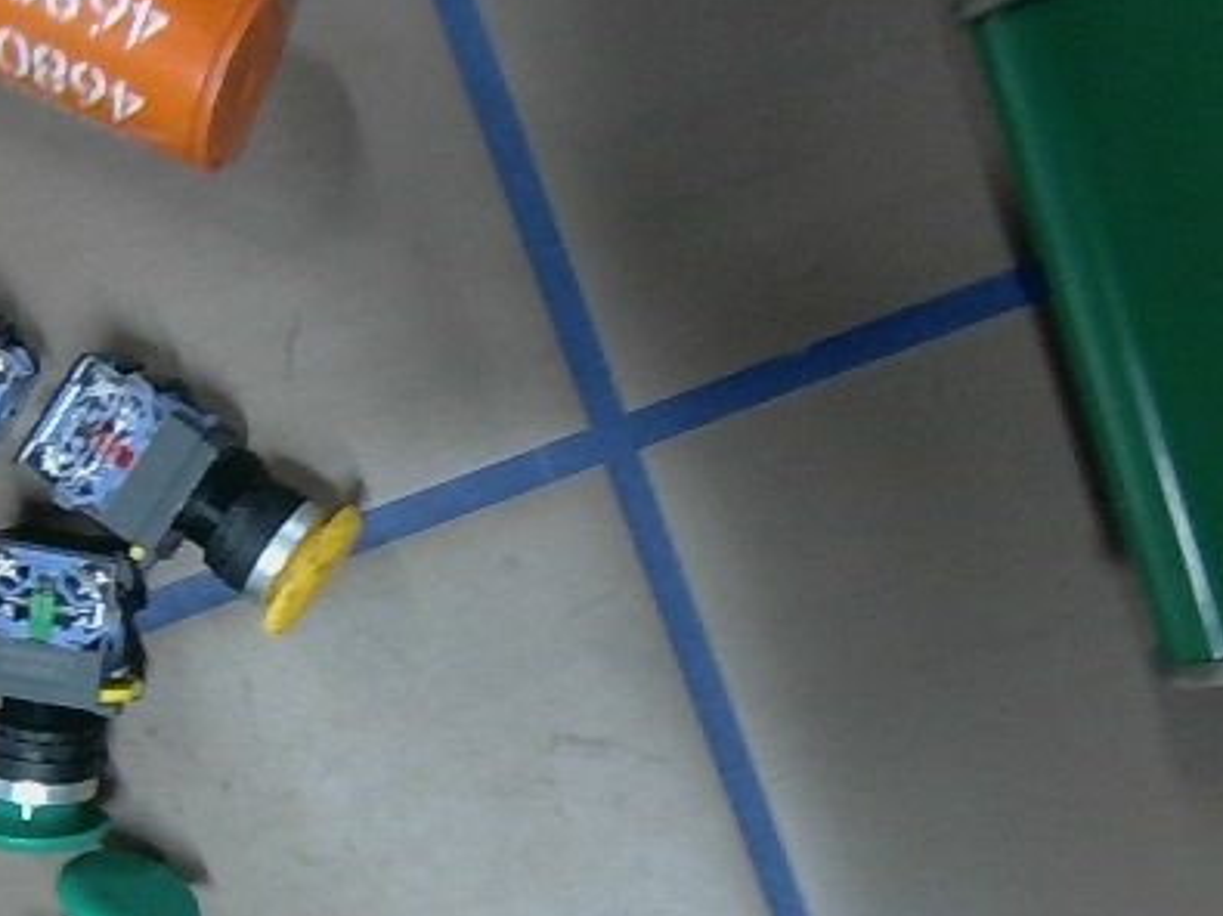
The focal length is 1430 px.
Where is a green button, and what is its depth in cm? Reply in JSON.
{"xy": [128, 902], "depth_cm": 36.7}
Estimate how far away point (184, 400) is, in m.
0.36
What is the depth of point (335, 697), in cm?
38.6
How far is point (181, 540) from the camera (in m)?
0.36
